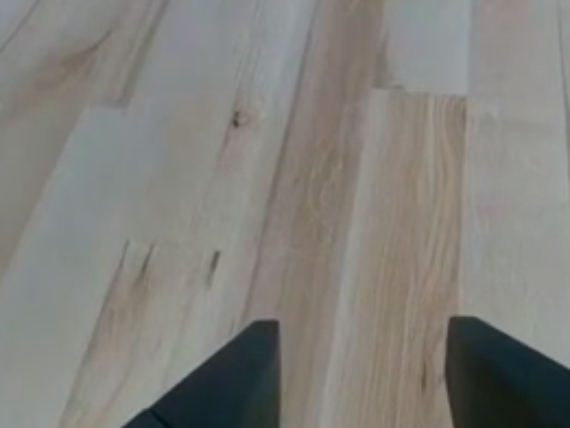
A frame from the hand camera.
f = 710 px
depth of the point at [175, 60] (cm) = 34.8
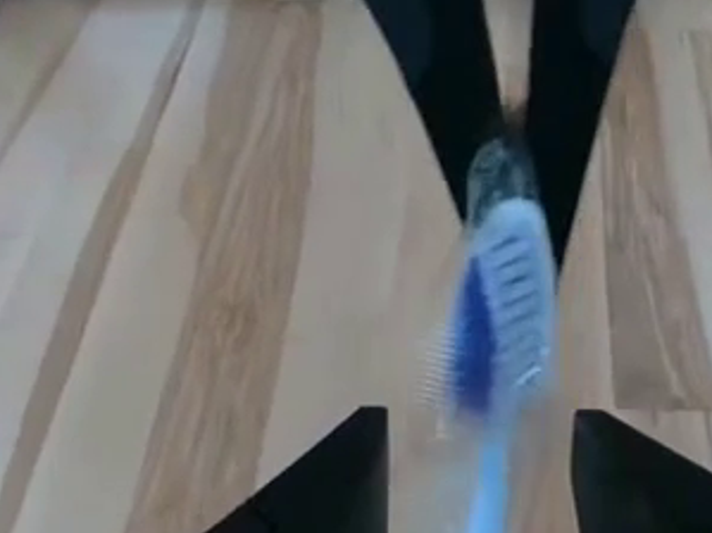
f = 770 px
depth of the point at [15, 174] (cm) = 41.0
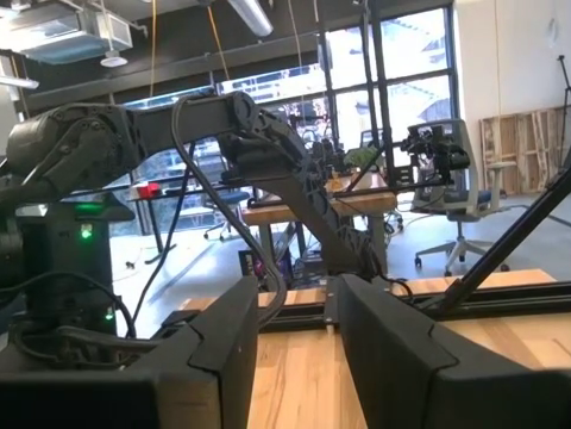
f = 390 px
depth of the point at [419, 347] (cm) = 6.6
